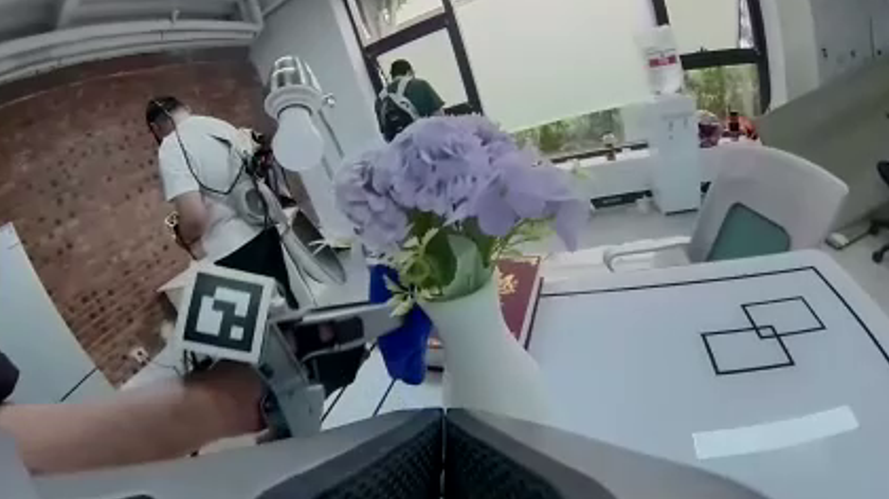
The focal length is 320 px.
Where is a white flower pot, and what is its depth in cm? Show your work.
Pixel: (490, 371)
Endpoints: (443, 379), (522, 347)
Size in the image = √((522 − 443)² + (379 − 347)²) = 85 px
Real size ≈ 6.3 cm
Depth = focal length × real size ÷ size in the image = 320 × 6.3 ÷ 85 = 23.7 cm
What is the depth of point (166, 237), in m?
2.10
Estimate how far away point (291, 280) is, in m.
1.56
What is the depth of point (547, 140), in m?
2.76
